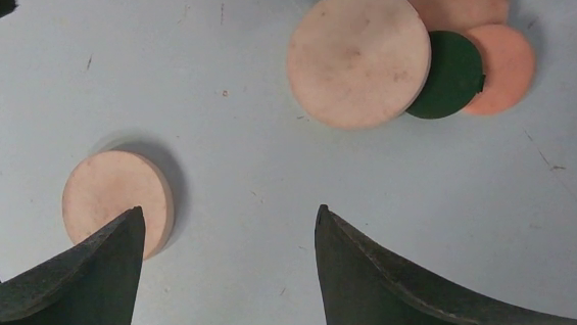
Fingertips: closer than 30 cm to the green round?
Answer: yes
